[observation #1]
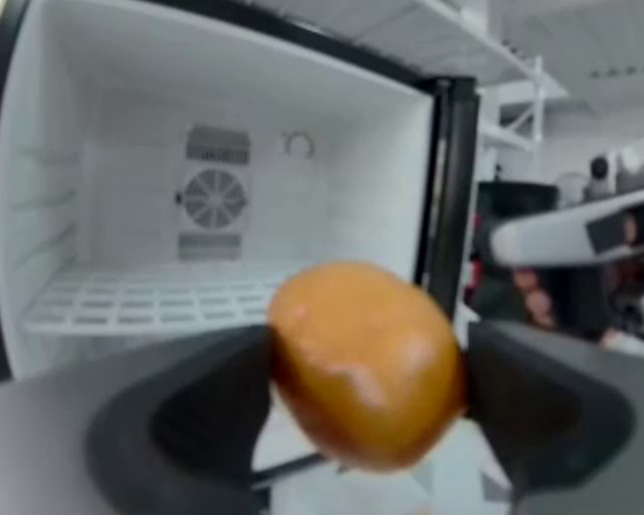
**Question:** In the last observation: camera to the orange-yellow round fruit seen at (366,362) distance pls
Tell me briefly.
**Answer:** Maybe 0.084 m.

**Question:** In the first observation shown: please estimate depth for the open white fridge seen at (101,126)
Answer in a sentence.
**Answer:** I'd say 0.318 m.

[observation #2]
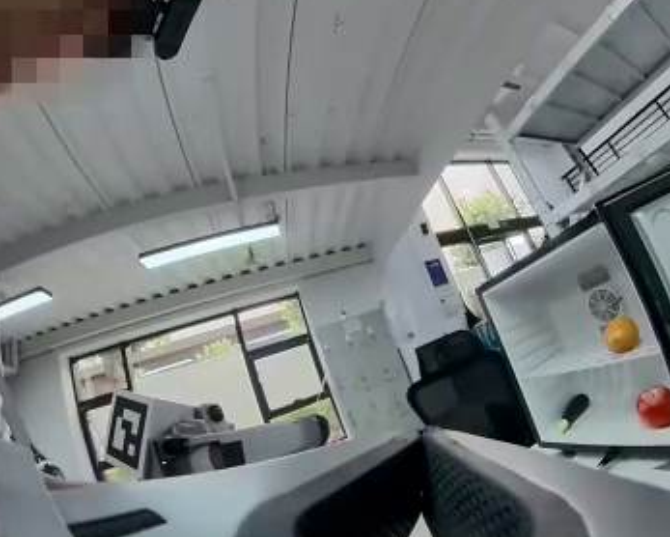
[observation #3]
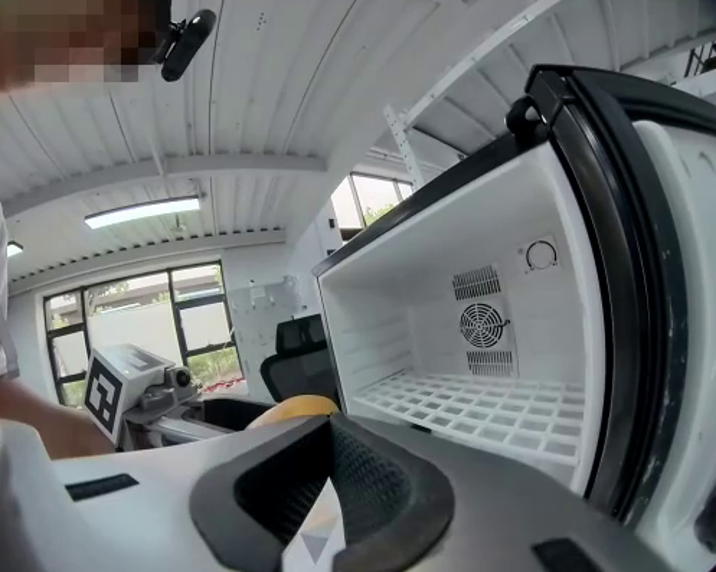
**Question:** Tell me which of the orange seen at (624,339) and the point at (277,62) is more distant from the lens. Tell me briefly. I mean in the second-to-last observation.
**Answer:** The point at (277,62).

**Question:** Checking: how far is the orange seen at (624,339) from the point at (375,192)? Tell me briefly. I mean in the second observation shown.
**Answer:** Approximately 2.931 m.

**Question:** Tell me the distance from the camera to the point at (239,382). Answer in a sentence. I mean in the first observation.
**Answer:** The depth is 0.079 m.

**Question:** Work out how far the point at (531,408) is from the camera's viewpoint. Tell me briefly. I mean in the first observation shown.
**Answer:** 0.061 m or so.

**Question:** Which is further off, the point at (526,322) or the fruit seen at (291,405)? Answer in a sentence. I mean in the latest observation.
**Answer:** The point at (526,322) is deeper.

